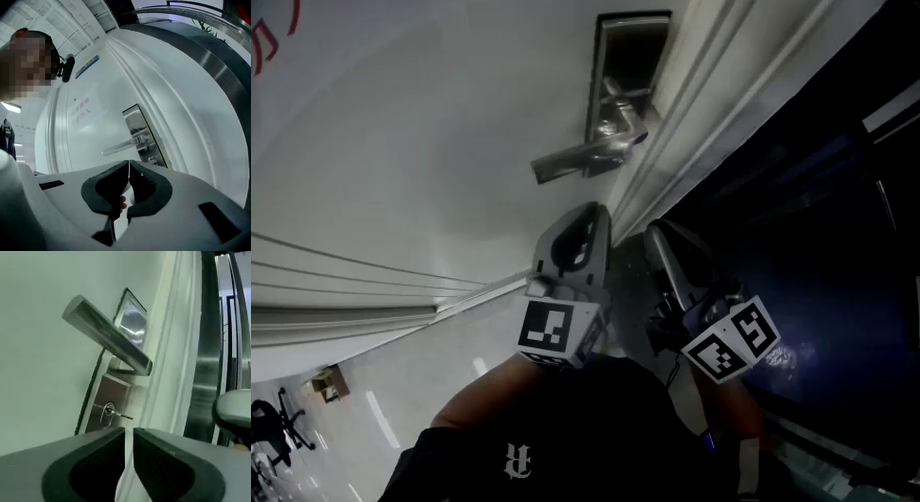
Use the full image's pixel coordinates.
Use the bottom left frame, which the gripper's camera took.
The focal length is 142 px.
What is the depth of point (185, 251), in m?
0.402
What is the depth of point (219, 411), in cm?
9.4
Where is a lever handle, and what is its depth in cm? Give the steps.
Position in the image: (104, 334)
Edges: (102, 347), (118, 329)
Size in pixels = √((118 - 102)² + (347 - 329)²) = 24 px
Actual size ≈ 2.3 cm
Depth = focal length · actual size / size in pixels = 142 · 2.3 / 24 = 13.6 cm
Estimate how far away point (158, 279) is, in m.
0.327
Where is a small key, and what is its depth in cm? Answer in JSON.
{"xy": [112, 412], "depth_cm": 20.4}
